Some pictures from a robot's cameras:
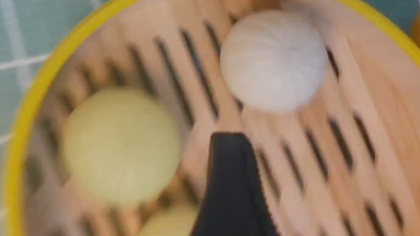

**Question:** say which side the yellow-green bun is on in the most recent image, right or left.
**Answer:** left

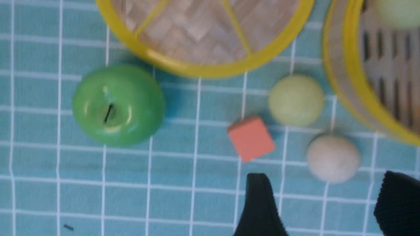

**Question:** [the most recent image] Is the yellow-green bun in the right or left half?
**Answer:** right

